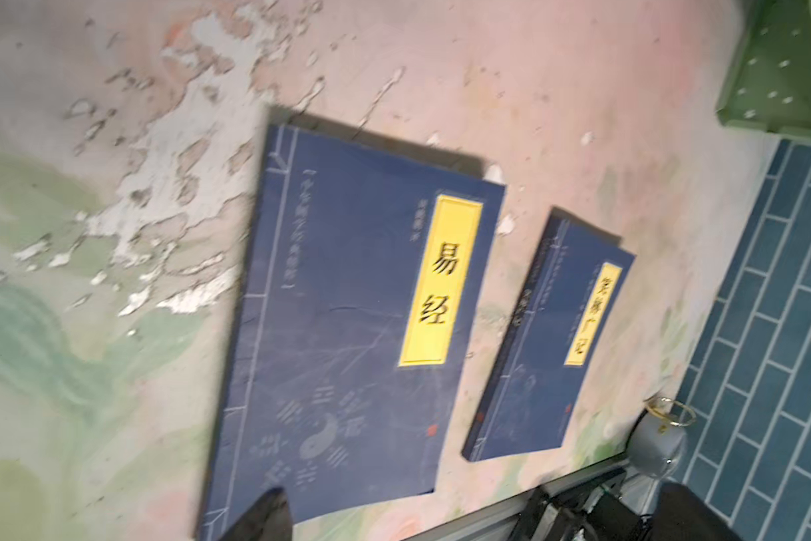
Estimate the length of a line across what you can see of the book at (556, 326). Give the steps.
Physical size ≈ 18.5 cm
Opposite edges: (507, 454), (594, 230)
Apparent size = √((594 - 507)² + (454 - 230)²) = 240 px
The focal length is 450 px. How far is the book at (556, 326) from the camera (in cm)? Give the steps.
Distance from the camera = focal length × physical size / apparent size = 450 × 18.5 / 240 = 34.7 cm
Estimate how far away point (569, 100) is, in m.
0.305
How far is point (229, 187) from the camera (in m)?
0.174
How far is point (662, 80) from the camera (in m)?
0.389
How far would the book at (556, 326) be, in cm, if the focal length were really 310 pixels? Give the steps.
Distance from the camera = focal length × physical size / apparent size = 310 × 18.5 / 240 = 23.9 cm
